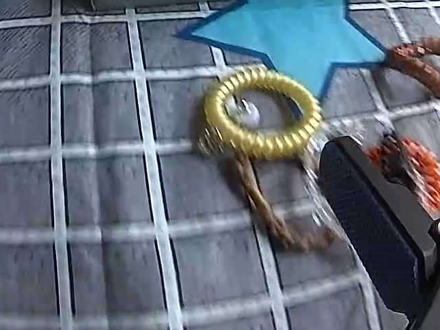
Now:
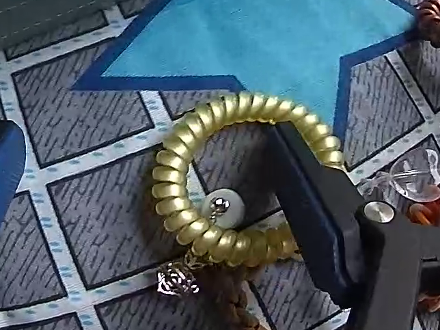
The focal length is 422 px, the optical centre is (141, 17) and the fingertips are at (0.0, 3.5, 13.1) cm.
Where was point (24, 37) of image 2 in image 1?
[148, 4]
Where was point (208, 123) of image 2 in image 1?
[248, 79]
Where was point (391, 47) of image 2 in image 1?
[366, 66]
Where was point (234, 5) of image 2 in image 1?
[274, 19]
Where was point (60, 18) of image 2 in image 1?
out of view
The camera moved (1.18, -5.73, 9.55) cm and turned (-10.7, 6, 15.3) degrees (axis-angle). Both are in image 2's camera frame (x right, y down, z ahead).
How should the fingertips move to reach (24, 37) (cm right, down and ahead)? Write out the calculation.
Same point in image 1: (148, 4)
Lens distortion: small
With the camera's turn undone = (148, 4) rotated by (10.7, -6, -15.3) degrees = (89, -71)
Parallax in y = -71 - 37 = -108 px
Pixels from centre = -71 - 17 = -88 px
Depth = (focal length * move down - pixels from centre * move ahead) / parallax = (422 * (-5.73) - (-88) * 9.55) / (-108) = (-2418.06 - (-840.4)) / (-108) = -1577.66 / (-108) = 14.6 cm
Right of the camera: about -4.2 cm
Down from the camera: about 0.7 cm
From the fingertips = (right, down, depth) - fingertips = (-4.2, 0.7, 14.6) - (0.0, 3.5, 13.1) = (-4.2, -2.8, 1.5) cm
Would the fingertips close on that exact spot? no
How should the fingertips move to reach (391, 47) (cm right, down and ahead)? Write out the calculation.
Same point in image 1: (366, 66)
Lens distortion: large, but it mostly cancels out here
With the camera's turn undone = (366, 66) rotated by (10.7, -6, -15.3) degrees = (308, -66)
Parallax in y = -66 - 47 = -113 px
Pixels from centre = -66 - 17 = -83 px
Depth = (focal length * move down - pixels from centre * move ahead) / parallax = (422 * (-5.73) - (-83) * 9.55) / (-113) = (-2418.06 - (-792.65)) / (-113) = -1625.41 / (-113) = 14.4 cm
Right of the camera: about 9.8 cm
Down from the camera: about 1.2 cm
From the fingertips = (right, down, depth) - fingertips = (9.8, 1.2, 14.4) - (0.0, 3.5, 13.1) = (9.8, -2.3, 1.3) cm
Would the fingertips close on that exact spot? no
